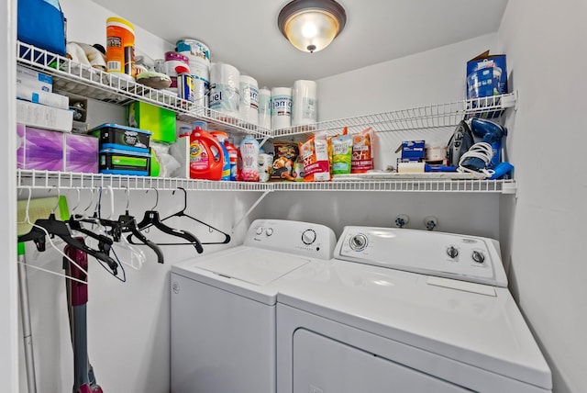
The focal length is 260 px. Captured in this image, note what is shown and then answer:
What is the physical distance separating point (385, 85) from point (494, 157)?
84 cm

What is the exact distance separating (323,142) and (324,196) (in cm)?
48

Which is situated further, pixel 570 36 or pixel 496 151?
pixel 496 151

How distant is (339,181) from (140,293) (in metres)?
1.27

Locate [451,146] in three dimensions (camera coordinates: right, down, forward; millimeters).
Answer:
(823, -260, 1332)

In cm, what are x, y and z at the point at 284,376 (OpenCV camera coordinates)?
(-4, 73, 104)

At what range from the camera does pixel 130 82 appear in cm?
102

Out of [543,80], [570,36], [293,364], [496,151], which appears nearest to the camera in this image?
[570,36]

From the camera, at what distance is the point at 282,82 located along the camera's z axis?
206cm

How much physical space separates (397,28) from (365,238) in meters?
1.17

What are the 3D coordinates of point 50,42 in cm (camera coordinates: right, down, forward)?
(-77, -49, 81)

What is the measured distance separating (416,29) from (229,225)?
1685mm

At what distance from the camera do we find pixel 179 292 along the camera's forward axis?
144cm

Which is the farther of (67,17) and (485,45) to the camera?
(485,45)

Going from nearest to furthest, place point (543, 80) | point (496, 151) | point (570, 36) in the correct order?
point (570, 36) → point (543, 80) → point (496, 151)

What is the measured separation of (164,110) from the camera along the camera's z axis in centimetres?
126

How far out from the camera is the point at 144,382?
1409 millimetres

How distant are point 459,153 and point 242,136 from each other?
141 cm

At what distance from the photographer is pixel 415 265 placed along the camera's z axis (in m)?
1.32

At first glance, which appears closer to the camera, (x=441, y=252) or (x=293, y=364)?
(x=293, y=364)

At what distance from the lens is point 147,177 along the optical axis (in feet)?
3.54

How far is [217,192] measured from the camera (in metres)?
1.79

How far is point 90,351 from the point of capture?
119 centimetres
